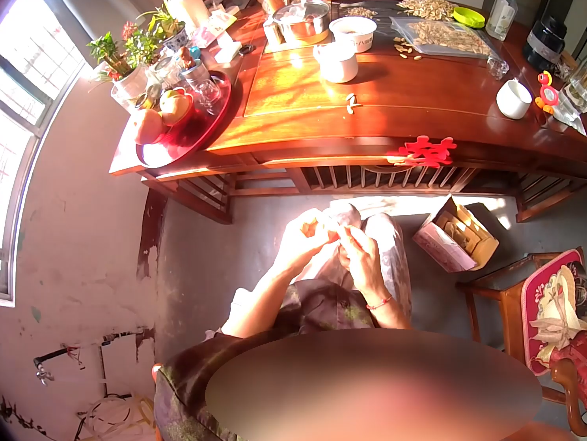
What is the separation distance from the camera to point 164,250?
4.276 ft

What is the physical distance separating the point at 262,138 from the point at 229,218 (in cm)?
83.3

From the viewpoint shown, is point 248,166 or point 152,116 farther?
point 248,166

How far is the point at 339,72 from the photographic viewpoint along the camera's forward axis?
1.496 ft

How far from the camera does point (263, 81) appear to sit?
53.3cm

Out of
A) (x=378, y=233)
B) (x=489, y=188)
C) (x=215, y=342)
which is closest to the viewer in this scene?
(x=215, y=342)

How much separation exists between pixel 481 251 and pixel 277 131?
84.6 cm

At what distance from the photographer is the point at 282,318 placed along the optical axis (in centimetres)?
43.6

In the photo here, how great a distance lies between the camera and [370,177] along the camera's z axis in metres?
0.995

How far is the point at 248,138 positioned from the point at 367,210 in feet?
2.546

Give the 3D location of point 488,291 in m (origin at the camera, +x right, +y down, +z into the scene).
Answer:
(0.669, 0.248, 0.611)

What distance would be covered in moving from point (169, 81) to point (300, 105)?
441mm

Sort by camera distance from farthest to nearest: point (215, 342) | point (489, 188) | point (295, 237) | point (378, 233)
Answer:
1. point (489, 188)
2. point (378, 233)
3. point (295, 237)
4. point (215, 342)

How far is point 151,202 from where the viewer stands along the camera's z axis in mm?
1246

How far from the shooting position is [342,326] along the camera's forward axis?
0.371 metres

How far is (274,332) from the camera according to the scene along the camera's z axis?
1.243ft

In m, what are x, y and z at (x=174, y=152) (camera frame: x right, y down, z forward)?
(-0.297, -0.166, 0.533)

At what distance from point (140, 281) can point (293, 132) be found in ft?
3.920

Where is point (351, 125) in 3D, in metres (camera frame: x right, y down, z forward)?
(0.111, -0.186, 0.440)

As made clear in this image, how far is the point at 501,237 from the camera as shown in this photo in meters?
0.907

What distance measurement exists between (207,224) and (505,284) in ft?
5.305

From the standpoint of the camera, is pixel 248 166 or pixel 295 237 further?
pixel 248 166

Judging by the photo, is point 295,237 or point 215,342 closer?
point 215,342
